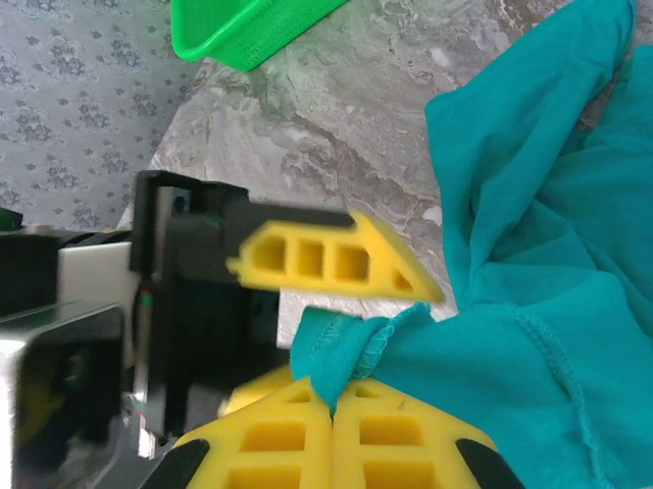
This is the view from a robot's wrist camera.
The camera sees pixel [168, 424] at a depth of 12.7 centimeters.
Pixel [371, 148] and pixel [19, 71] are 52.1 centimeters apart.
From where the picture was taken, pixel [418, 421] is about 6.9 centimeters away.
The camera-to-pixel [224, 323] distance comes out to 14.8 centimeters.
